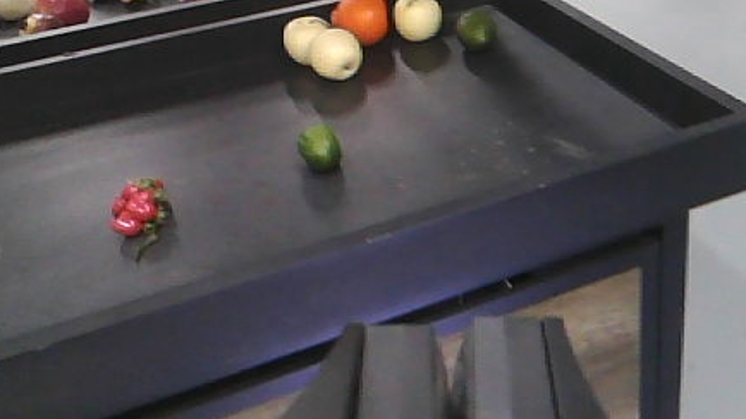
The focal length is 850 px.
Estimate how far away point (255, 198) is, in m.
1.03
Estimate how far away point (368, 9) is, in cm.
136.6
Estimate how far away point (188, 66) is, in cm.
137.3
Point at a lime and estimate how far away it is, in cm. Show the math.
Position in the image: (320, 146)
Endpoints: (309, 126), (332, 172)
Apparent size = √((332 - 309)² + (172 - 126)²) = 51 px
Real size ≈ 6.5 cm
Depth = focal length · real size / apparent size = 850 · 6.5 / 51 = 108.3 cm
